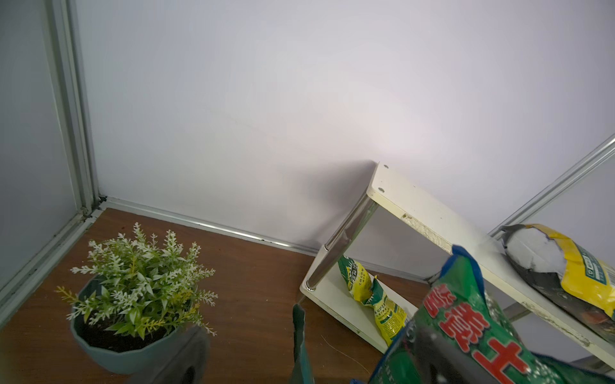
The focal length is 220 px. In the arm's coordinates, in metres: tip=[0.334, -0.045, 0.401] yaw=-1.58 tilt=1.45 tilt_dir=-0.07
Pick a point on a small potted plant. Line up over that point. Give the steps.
Small potted plant: pixel (140, 292)
Spot straight below the gripper: below the picture
Error right in the picture ≈ -0.123 m
Error up in the picture ≈ 0.107 m
Picture right, in the arm's axes = (cos(yaw), sin(yaw)) = (cos(-1.58), sin(-1.58)) = (-0.009, -1.000)
Picture up, in the arm's axes = (-sin(yaw), cos(yaw)) = (1.000, -0.009)
Move = error right · picture right + error up · picture up = -0.123 · (-0.009, -1.000) + 0.107 · (1.000, -0.009) = (0.108, 0.122) m
Target = tip + move = (0.334, -0.045) + (0.108, 0.122) = (0.442, 0.077) m
Distance to move = √(0.108² + 0.122²) = 0.163 m
Lined up before moving (within 0.02 m)? 0.163 ≥ 0.02, so no
